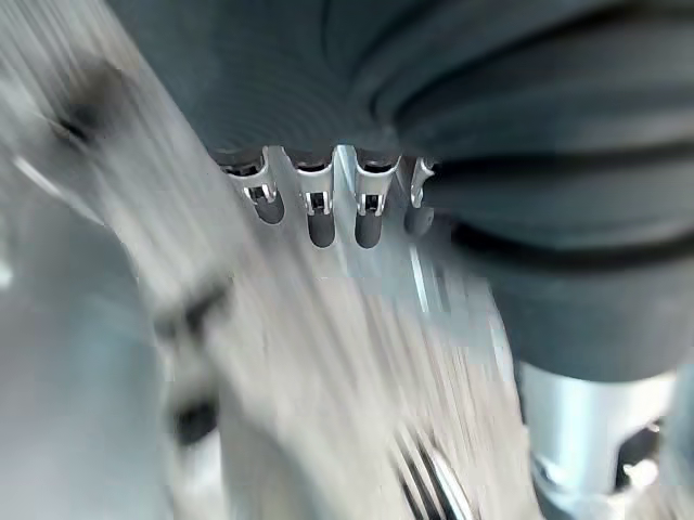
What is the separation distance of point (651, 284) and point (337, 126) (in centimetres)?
6.7

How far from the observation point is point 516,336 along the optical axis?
0.076 metres

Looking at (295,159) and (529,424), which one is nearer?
(529,424)

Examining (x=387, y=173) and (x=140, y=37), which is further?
(x=387, y=173)

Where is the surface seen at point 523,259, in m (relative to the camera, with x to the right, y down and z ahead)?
(0.031, -0.004, 0.063)

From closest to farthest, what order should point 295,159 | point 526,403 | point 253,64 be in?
point 253,64 → point 526,403 → point 295,159

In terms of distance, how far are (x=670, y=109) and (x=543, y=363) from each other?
0.158 feet

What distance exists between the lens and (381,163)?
0.122 m

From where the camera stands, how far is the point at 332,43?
5.6 centimetres

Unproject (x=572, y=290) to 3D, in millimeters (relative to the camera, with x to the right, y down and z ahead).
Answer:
(38, 2, 59)

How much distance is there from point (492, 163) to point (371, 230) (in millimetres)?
115

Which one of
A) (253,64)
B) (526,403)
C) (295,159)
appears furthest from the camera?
(295,159)

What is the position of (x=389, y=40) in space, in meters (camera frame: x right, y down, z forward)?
(0.005, -0.036, 0.052)

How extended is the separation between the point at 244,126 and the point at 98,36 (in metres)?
0.679

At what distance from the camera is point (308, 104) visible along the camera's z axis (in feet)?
0.231

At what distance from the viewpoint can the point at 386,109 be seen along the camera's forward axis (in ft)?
0.225

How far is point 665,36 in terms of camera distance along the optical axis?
4.0 centimetres

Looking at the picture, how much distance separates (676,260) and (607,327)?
0.049ft

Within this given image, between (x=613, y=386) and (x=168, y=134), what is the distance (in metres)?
0.722

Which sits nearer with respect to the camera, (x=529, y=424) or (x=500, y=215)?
(x=500, y=215)

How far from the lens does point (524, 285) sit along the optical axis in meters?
0.065

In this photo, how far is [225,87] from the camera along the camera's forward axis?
6.8cm

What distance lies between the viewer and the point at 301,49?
5.8cm
